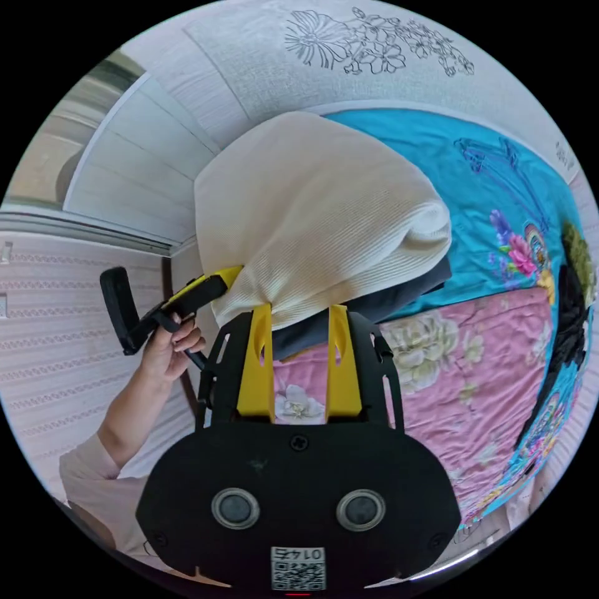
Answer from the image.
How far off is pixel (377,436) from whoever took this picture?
1.7 inches.
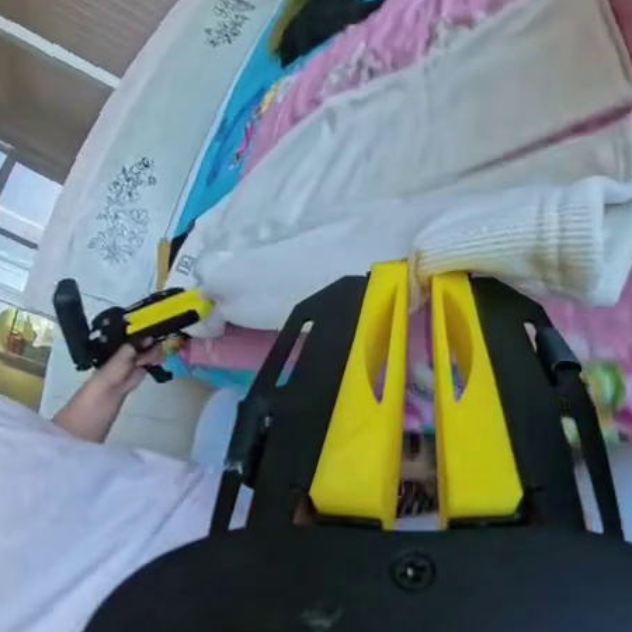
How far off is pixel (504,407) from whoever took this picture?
2.8 inches.
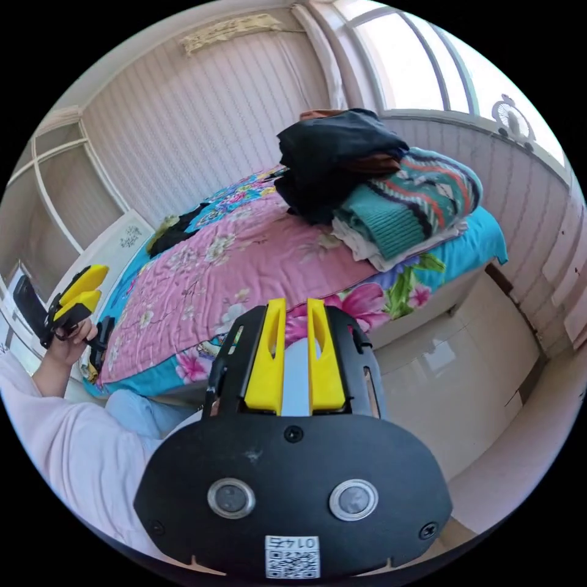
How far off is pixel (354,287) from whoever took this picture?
14.6 inches.
